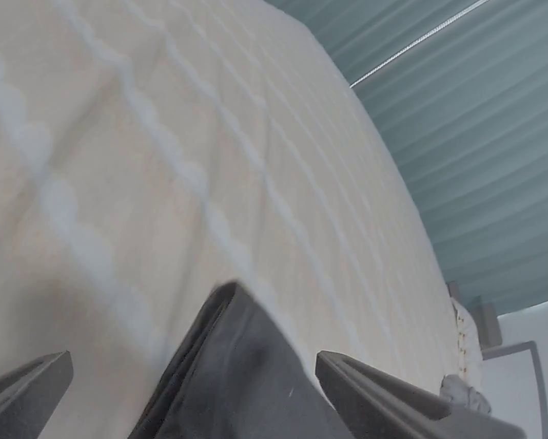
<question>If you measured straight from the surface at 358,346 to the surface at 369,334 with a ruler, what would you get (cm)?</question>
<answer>3.7 centimeters</answer>
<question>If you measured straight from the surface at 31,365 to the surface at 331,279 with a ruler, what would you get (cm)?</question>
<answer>23.6 centimeters</answer>
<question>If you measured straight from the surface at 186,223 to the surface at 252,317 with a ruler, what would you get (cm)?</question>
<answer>6.6 centimeters</answer>
